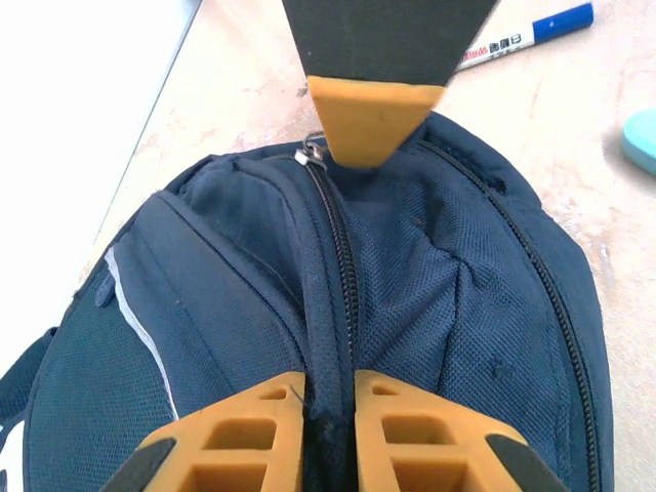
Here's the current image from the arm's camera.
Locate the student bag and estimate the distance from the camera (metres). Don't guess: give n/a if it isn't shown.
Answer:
441,309, 0.113 m
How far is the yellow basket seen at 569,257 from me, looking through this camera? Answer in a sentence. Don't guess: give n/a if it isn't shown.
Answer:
n/a
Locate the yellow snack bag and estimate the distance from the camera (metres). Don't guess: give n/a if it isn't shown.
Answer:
n/a
